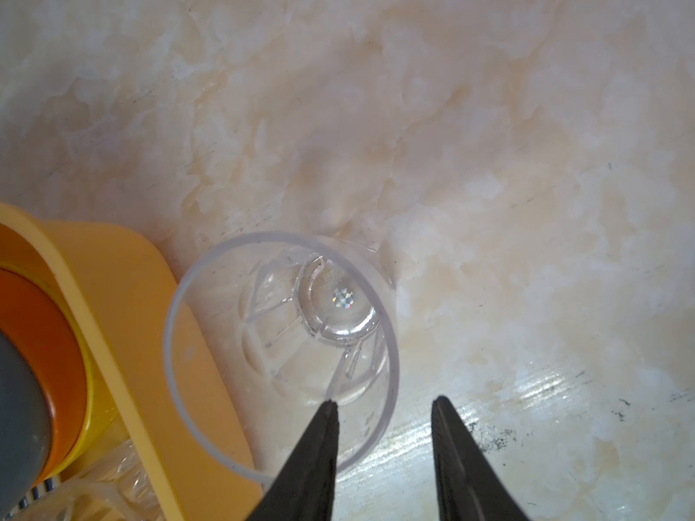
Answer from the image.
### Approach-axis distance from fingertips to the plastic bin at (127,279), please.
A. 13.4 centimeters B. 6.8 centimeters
B. 6.8 centimeters

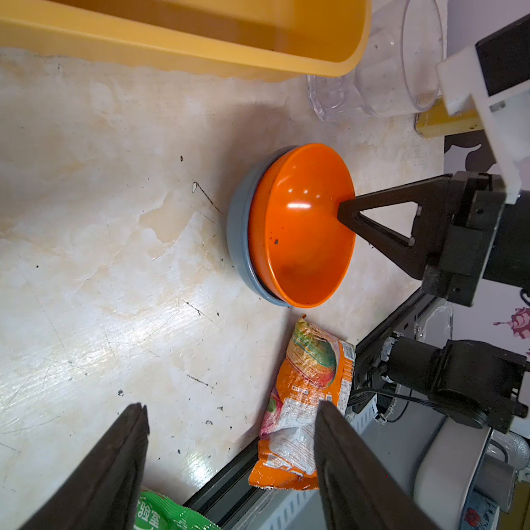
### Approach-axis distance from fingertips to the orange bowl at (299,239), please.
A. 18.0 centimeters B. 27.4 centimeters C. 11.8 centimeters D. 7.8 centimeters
A. 18.0 centimeters

